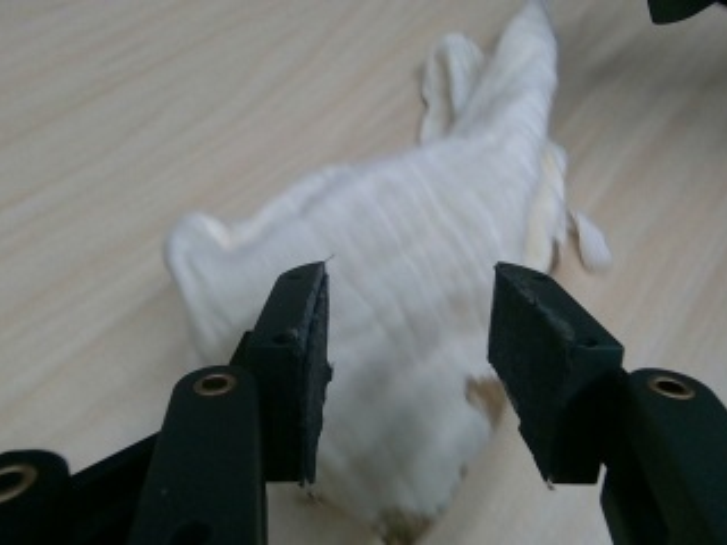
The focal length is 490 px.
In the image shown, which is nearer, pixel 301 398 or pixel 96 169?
pixel 301 398

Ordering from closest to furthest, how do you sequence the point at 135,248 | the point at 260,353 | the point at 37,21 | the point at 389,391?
the point at 260,353, the point at 389,391, the point at 135,248, the point at 37,21

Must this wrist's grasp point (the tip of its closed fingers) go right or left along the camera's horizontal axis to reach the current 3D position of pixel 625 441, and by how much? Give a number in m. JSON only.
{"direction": "right", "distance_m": 0.026}

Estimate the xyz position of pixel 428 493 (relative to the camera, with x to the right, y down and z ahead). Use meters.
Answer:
(0.014, 0.048, 0.105)

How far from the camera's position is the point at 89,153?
22.1cm

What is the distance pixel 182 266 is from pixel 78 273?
0.328ft

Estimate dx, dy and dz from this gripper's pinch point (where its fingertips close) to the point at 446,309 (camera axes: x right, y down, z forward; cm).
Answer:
(1.0, 0.2, 1.2)

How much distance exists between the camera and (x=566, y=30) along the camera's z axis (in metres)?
0.29

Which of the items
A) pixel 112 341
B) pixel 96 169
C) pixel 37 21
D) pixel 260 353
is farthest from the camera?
pixel 37 21

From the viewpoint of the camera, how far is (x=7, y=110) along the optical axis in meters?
0.23

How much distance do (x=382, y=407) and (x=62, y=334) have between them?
0.13 meters

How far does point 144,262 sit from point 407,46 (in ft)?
0.60

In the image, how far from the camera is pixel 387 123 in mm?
240

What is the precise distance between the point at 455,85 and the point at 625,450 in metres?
0.20

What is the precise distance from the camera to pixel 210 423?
0.203 ft

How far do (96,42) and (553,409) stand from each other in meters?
0.29

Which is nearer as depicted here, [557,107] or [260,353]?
[260,353]

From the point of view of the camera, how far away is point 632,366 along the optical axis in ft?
0.58

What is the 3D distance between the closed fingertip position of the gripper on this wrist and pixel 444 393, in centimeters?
2.2

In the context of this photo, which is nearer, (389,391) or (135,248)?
(389,391)

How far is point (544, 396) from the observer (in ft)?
0.25

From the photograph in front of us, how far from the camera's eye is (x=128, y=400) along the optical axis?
164mm

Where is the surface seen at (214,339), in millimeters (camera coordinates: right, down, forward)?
(-33, 15, 109)

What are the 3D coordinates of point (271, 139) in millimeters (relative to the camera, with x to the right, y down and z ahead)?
(-43, -62, 231)

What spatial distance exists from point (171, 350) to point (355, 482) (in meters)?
0.10

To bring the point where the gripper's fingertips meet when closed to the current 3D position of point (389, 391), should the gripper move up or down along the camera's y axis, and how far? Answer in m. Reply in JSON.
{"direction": "down", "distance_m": 0.020}

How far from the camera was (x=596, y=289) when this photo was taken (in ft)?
0.64
